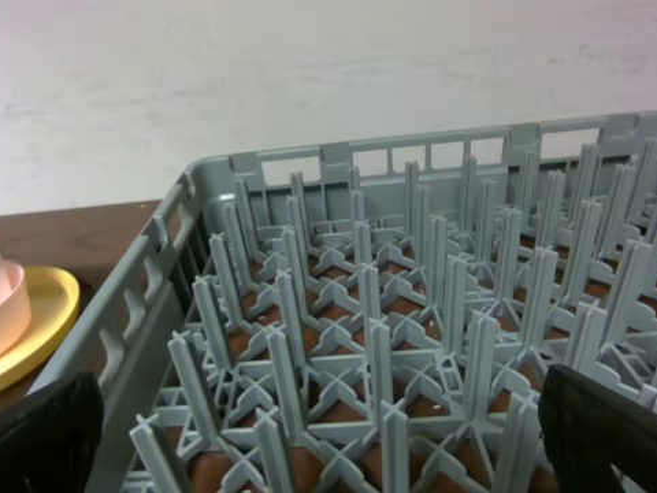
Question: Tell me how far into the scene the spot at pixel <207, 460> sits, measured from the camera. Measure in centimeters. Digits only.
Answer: 25.7

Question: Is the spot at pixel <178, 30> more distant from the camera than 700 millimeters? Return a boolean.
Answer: False

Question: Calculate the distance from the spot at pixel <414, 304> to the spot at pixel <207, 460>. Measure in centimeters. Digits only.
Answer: 20.2

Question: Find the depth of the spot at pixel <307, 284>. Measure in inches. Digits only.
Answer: 15.8

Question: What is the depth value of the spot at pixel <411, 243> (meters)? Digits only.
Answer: 0.457

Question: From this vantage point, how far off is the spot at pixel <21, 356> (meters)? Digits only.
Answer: 0.336

